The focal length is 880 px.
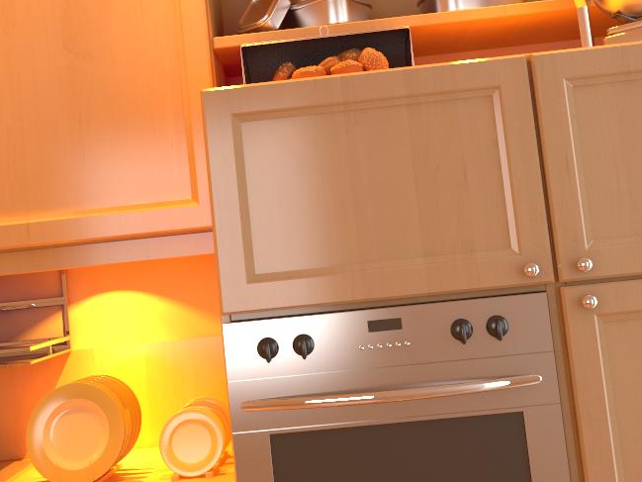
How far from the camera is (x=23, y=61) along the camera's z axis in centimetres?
186

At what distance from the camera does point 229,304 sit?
157 centimetres

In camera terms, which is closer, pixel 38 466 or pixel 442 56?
pixel 38 466

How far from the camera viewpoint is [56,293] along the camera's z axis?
217 cm

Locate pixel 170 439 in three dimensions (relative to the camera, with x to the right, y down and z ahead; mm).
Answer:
(-307, 404, 1803)

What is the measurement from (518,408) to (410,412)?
0.62ft

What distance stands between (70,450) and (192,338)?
45 cm

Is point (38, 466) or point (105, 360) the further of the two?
point (105, 360)

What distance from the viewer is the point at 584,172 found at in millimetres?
1578

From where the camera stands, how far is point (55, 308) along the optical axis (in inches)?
85.5

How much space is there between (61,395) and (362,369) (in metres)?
0.67

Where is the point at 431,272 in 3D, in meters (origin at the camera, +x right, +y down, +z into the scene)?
(0.20, 0.06, 1.57)

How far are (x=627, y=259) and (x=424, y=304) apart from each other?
14.2 inches

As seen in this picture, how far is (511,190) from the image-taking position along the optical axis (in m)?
1.57

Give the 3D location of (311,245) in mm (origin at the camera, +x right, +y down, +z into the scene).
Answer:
(-18, 8, 1580)

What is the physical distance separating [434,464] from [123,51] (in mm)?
1056

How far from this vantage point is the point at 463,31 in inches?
77.5

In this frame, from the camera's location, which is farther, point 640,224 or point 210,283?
point 210,283

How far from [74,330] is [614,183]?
1319mm

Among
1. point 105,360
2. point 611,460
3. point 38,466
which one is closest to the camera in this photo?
point 611,460

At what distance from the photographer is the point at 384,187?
158 centimetres

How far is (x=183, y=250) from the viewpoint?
1.87 m

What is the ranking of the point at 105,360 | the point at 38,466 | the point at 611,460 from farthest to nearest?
the point at 105,360 → the point at 38,466 → the point at 611,460
